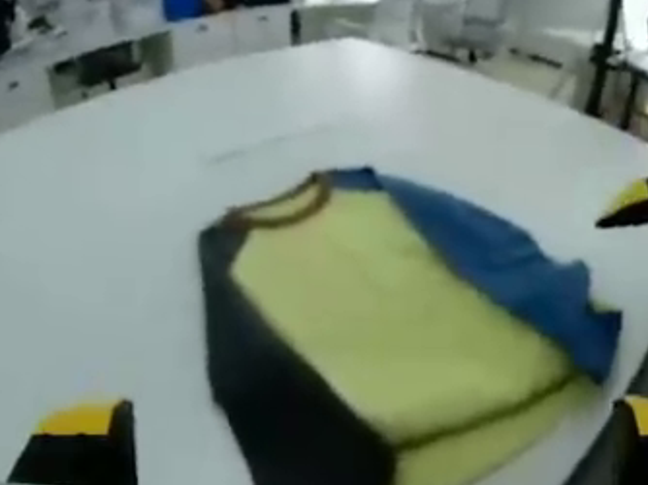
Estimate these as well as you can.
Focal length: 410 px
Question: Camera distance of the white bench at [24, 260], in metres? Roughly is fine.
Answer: 0.42 m

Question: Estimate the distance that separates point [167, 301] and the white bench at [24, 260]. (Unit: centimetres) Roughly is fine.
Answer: 24 cm

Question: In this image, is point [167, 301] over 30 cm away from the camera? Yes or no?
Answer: yes

